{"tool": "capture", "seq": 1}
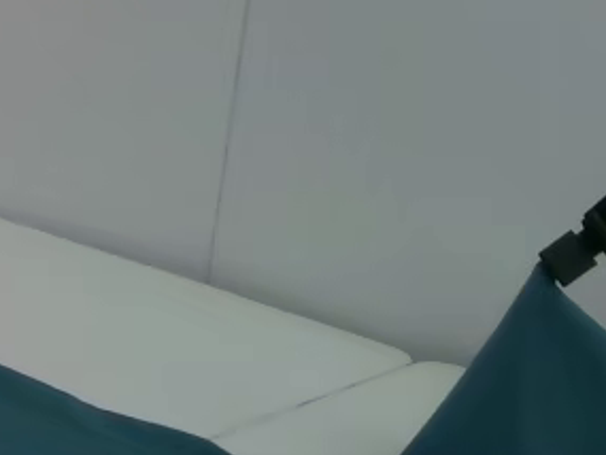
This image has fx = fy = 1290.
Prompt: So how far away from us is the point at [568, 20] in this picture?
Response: 35.1 inches

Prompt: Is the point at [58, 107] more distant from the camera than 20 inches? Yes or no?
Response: yes

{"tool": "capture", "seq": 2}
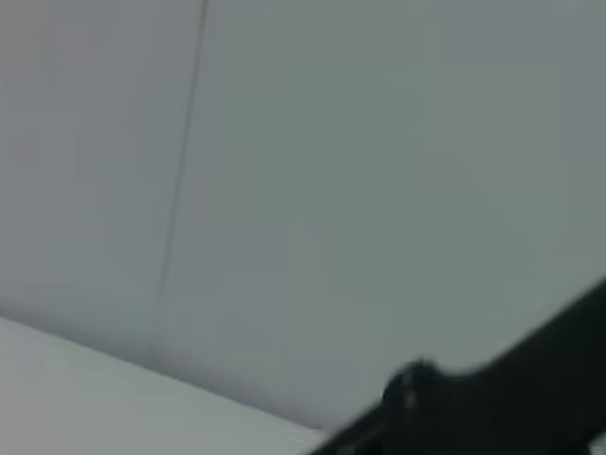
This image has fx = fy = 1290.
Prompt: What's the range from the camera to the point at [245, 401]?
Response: 36.9 inches

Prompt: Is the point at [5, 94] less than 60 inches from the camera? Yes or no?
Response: yes

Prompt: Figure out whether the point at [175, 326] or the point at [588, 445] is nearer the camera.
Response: the point at [588, 445]

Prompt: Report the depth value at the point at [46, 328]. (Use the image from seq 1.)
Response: 33.2 inches

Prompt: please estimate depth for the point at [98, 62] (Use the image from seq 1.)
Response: 42.9 inches

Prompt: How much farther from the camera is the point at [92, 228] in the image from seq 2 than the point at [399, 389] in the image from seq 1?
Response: 6.0 inches

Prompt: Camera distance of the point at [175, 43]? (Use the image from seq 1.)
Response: 41.4 inches

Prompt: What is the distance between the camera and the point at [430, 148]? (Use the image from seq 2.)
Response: 33.9 inches

